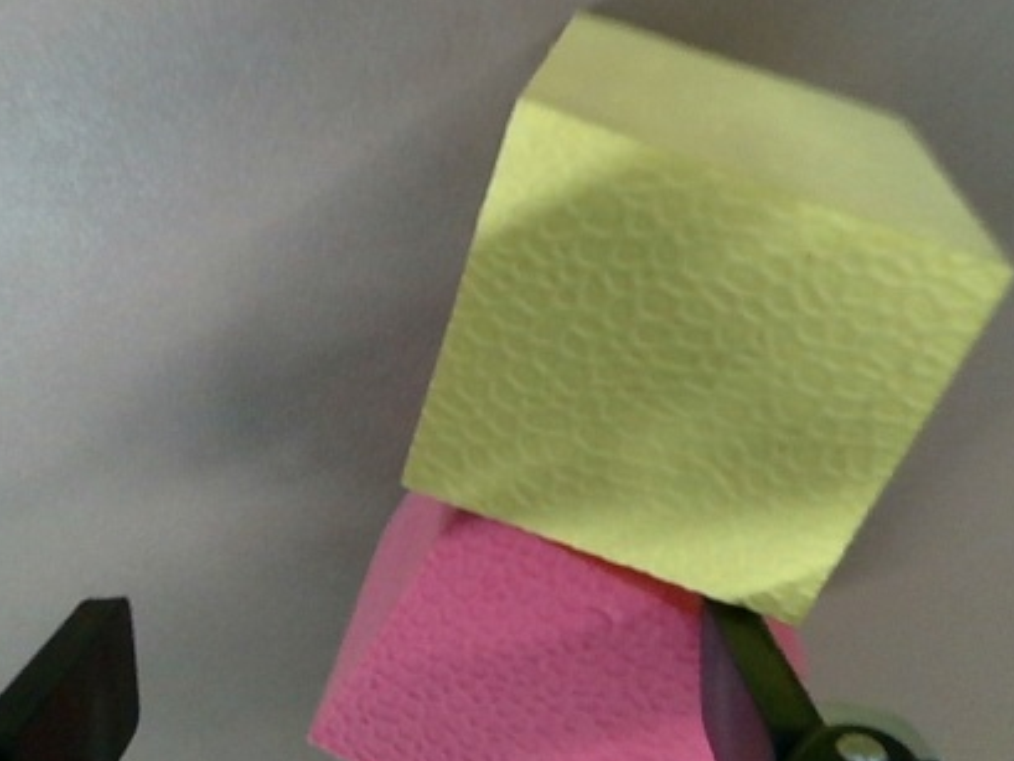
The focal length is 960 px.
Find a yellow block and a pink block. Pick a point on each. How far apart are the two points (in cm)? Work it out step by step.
Yellow block: pixel (732, 283), depth: about 11.7 cm
Pink block: pixel (516, 677), depth: about 15.4 cm
Offset in the image plane: about 6.9 cm
Depth offset = 15.4 - 11.7 = 3.7 cm
Distance = sqrt(offset in the image plane^2 + depth offset^2) = sqrt(6.9^2 + 3.7^2) = 7.8 cm
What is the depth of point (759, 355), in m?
0.12
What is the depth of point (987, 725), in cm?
21.5
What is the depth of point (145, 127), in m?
0.19
